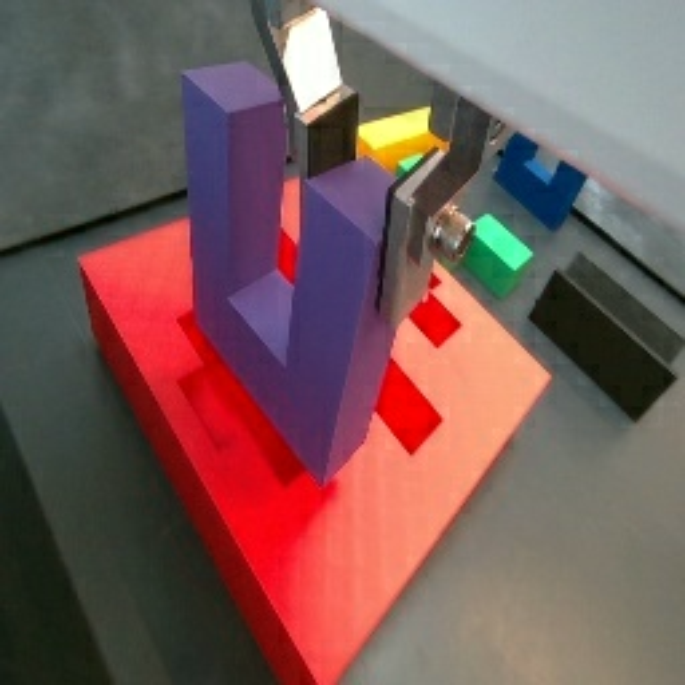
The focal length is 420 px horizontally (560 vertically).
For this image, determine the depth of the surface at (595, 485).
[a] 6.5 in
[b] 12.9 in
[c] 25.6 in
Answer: b
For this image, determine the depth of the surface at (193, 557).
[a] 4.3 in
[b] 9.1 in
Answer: b
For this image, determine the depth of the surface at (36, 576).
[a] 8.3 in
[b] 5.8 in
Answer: a
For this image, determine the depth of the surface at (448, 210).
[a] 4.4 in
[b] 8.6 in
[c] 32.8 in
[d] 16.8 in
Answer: a
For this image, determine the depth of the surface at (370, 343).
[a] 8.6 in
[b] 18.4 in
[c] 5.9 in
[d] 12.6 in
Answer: c
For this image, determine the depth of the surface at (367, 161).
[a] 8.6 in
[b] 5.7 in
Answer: b
